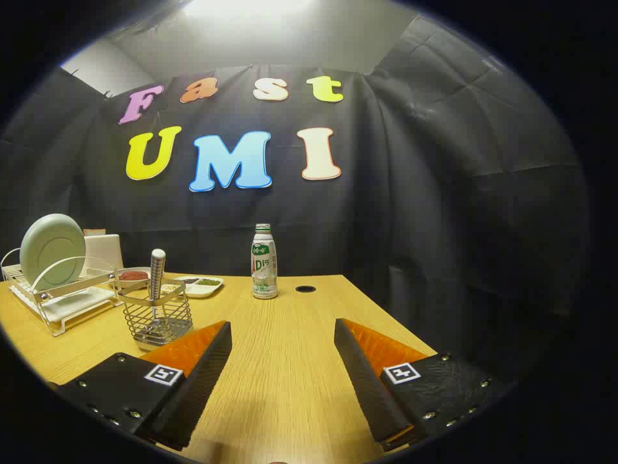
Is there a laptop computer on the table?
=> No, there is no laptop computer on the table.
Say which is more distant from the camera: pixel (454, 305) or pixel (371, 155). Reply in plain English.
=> Pixel (371, 155) sits farther back.
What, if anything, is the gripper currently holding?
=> Nothing
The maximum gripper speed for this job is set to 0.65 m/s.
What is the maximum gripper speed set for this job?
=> The maximum gripper speed is set to 0.65 m/s.
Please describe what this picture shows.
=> A wide-angle view past two gripper fingers shows a wooden table with a bottle, a wire basket and a dish rack holding a plate, in front of a dark curtain bearing colourful letters that spell "Fast UMI".
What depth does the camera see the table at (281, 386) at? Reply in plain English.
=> The table at (281, 386) sits about 0.155 m away.
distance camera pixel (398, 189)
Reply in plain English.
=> I'd estimate 0.794 m.
